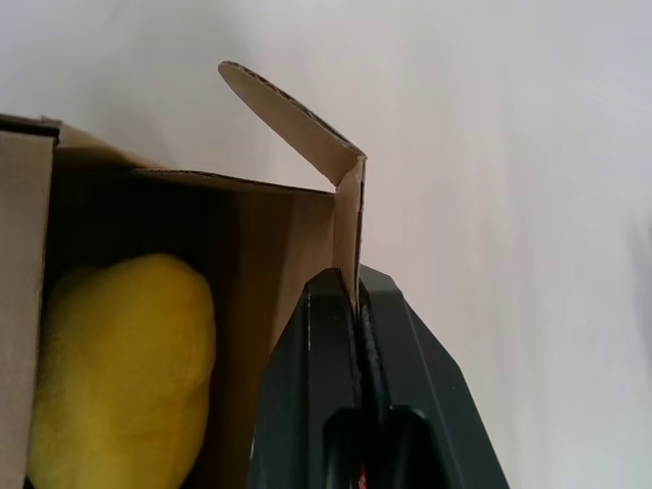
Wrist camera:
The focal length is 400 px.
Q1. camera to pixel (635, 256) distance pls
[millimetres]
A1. 181 millimetres

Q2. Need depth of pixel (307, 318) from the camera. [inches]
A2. 2.7 inches

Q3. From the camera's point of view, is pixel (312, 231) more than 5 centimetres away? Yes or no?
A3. yes

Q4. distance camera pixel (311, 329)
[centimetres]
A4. 6.5 centimetres

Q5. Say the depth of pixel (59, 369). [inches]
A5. 3.8 inches

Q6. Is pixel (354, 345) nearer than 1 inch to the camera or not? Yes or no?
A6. no

